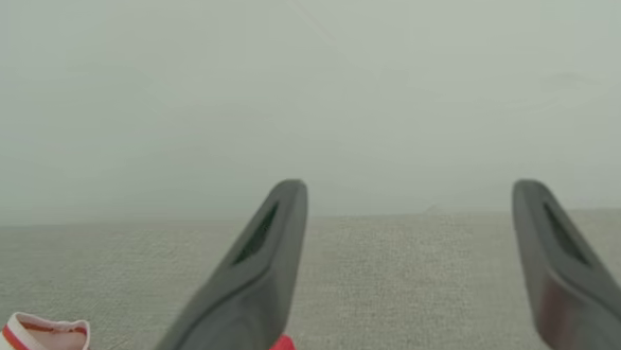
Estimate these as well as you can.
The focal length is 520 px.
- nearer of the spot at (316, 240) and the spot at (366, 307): The spot at (366, 307).
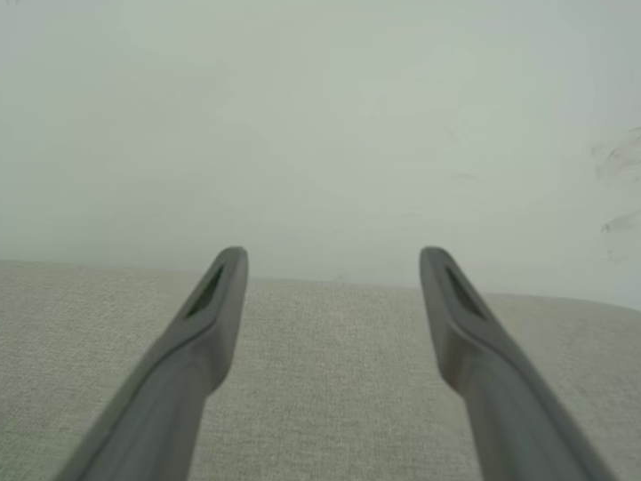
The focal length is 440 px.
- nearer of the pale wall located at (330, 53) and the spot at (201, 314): The spot at (201, 314).
